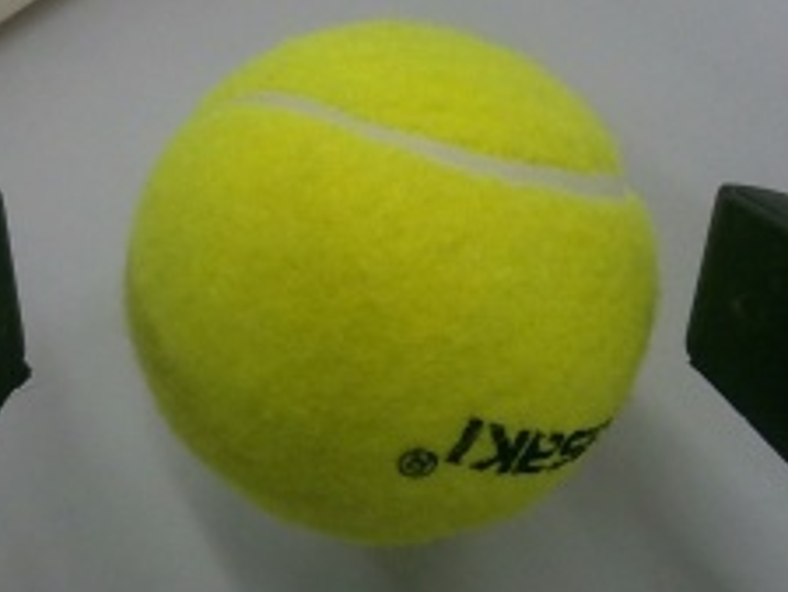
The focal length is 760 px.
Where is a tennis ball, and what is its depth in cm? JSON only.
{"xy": [394, 274], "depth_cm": 7.3}
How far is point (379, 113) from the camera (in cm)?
7.9
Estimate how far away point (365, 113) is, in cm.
7.9
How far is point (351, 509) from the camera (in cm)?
8.0
